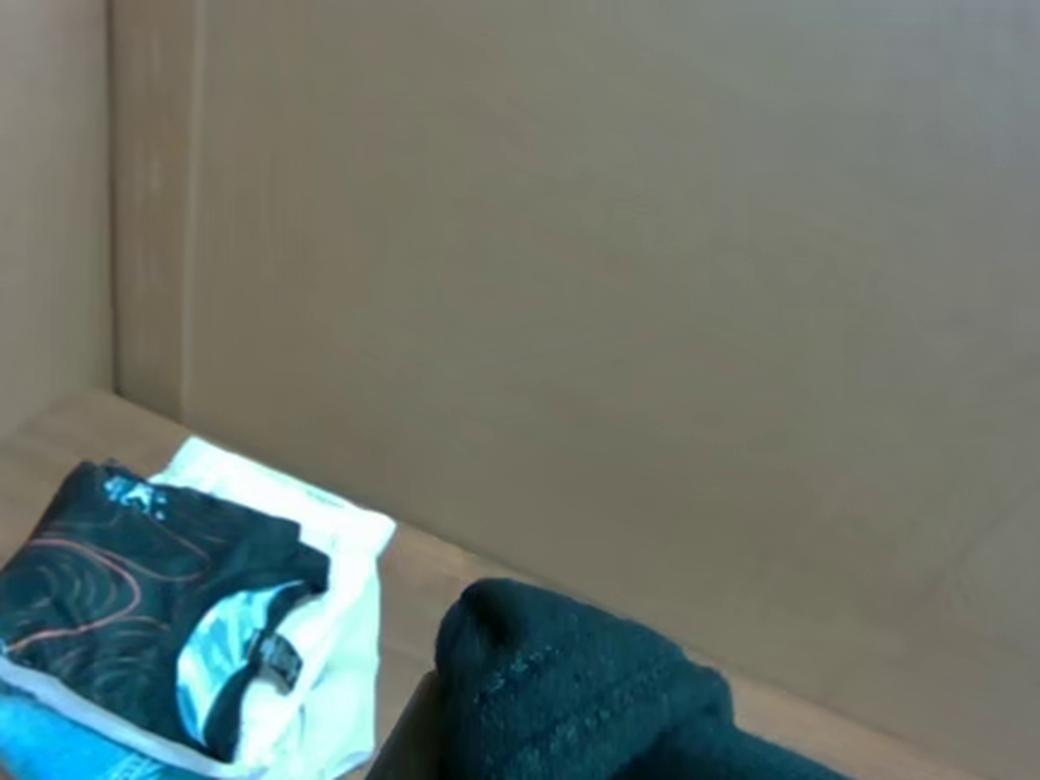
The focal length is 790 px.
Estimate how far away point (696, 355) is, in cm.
69.1
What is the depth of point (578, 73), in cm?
59.4
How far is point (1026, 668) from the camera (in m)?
0.771
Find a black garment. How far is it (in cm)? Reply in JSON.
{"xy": [138, 552], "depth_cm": 62.6}
